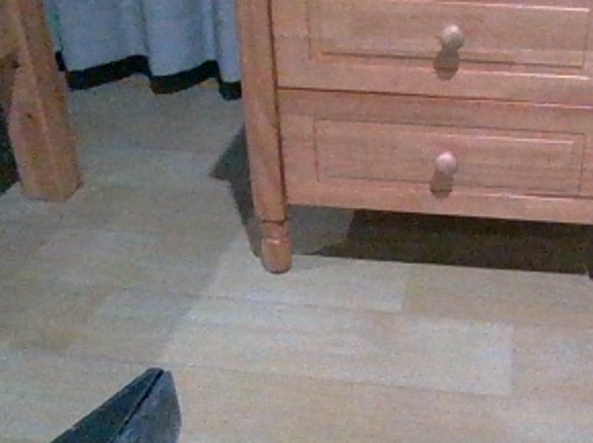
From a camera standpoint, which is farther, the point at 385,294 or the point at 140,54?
the point at 140,54

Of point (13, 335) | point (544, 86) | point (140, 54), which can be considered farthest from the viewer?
point (140, 54)

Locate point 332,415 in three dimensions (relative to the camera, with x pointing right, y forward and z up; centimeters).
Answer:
(3.7, 81.5, -19.3)

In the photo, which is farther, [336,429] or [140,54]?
[140,54]

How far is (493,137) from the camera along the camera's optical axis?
2.723 ft

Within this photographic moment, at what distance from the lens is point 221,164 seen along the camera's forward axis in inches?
51.43

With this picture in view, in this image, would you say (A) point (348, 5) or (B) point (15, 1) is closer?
(A) point (348, 5)

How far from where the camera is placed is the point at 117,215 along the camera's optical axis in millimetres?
1195

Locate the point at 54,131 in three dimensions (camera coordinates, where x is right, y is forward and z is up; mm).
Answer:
(-324, 1175, 122)

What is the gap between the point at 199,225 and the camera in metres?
1.155

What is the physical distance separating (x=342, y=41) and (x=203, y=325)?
363mm

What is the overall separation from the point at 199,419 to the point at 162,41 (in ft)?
2.424

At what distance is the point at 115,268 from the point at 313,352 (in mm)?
310

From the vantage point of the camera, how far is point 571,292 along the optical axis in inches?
37.74

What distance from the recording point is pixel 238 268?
1059mm

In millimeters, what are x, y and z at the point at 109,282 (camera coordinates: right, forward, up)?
(-226, 1050, -76)

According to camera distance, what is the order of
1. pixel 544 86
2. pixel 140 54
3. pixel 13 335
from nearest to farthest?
pixel 544 86, pixel 13 335, pixel 140 54

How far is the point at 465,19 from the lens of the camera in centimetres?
78.1

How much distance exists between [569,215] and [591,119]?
11.2 centimetres

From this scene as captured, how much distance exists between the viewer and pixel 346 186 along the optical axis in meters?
0.899

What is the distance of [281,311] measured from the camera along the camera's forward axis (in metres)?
0.974

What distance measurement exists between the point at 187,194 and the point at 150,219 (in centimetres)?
7.7

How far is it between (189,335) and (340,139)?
0.281 m
